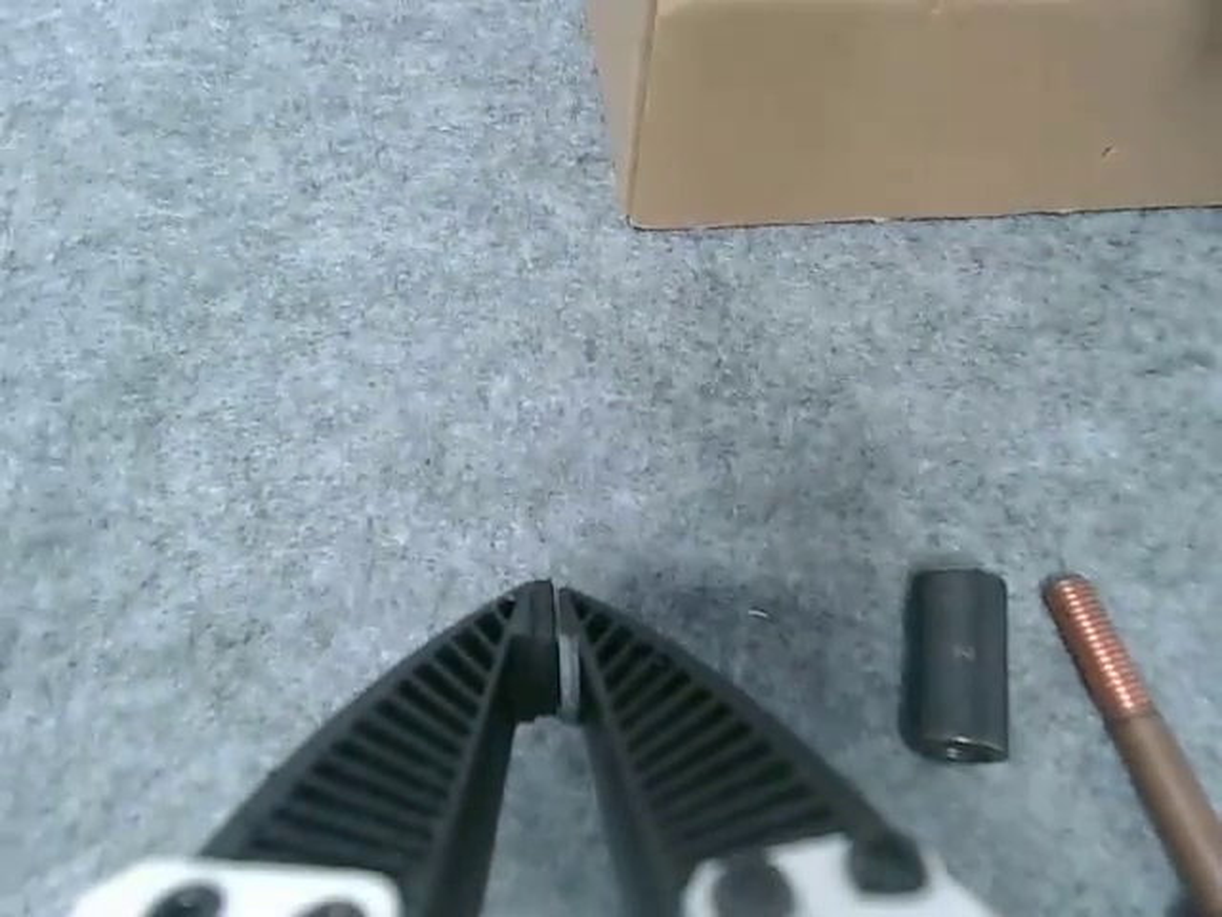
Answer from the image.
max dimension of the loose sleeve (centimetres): 3.6
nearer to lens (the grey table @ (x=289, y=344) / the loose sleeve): loose sleeve
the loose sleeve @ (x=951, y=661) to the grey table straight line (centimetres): 15.7
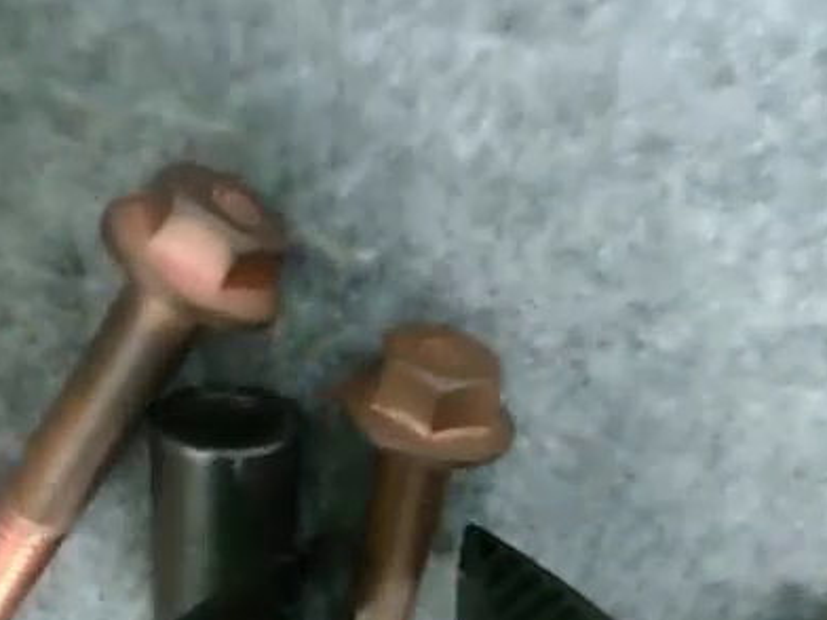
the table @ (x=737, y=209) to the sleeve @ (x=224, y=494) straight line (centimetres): 6.8
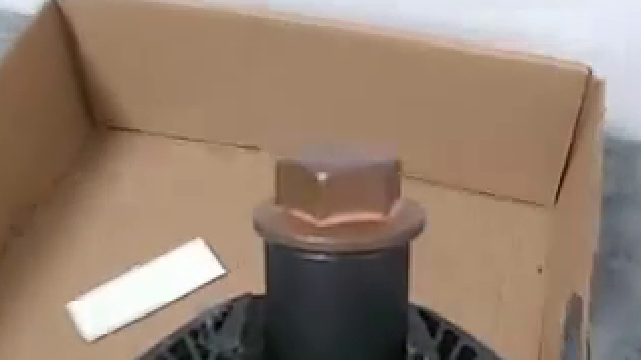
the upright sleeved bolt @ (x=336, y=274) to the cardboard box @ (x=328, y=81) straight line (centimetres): 21.2
